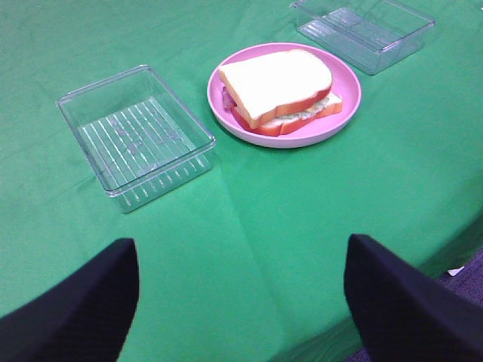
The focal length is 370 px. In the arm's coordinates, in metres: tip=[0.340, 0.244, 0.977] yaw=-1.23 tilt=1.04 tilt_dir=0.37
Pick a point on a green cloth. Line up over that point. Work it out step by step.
Green cloth: at (242, 246)
Spot straight below the gripper: below the picture
Gap right in the picture ≈ -0.003 m
Gap up in the picture ≈ 0.126 m
Picture right, in the arm's axes = (cos(yaw), sin(yaw)) = (cos(-1.23), sin(-1.23)) = (0.334, -0.942)
Picture up, in the arm's axes = (-sin(yaw), cos(yaw)) = (0.942, 0.334)
Move = gap right × picture right + gap up × picture up = -0.003 × (0.334, -0.942) + 0.126 × (0.942, 0.334) = (0.118, 0.045) m
Goal = tip + move = (0.340, 0.244) + (0.118, 0.045) = (0.458, 0.289) m
Distance to move = √(0.118² + 0.045²) = 0.126 m
Already lined up (within 0.02 m)? 0.126 ≥ 0.02, so no
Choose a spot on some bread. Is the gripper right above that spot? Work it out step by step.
Bread: at (275, 84)
Spot straight below the gripper: below the picture
Gap right in the picture ≈ 0.041 m
Gap up in the picture ≈ 0.338 m
Picture right, in the arm's axes = (cos(yaw), sin(yaw)) = (cos(-1.23), sin(-1.23)) = (0.334, -0.942)
Picture up, in the arm's axes = (-sin(yaw), cos(yaw)) = (0.942, 0.334)
Move = gap right × picture right + gap up × picture up = 0.041 × (0.334, -0.942) + 0.338 × (0.942, 0.334) = (0.332, 0.074) m
Goal = tip + move = (0.340, 0.244) + (0.332, 0.074) = (0.672, 0.318) m
Distance to move = √(0.332² + 0.074²) = 0.340 m
Lined up (within 0.02 m)? 0.340 ≥ 0.02, so no
